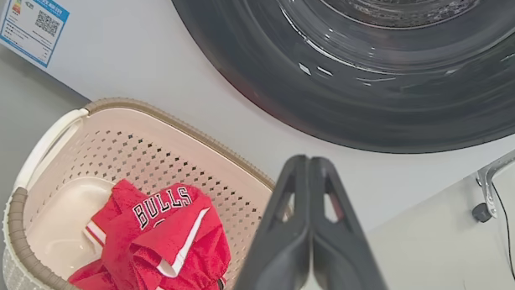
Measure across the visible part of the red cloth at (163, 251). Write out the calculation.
True size ≈ 15.0 cm
Edge pixels: (90, 223), (223, 274)
Apparent size = √((223 - 90)² + (274 - 223)²) = 142 px
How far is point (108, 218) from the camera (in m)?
0.427
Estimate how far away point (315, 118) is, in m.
0.434
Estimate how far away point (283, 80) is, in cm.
41.6
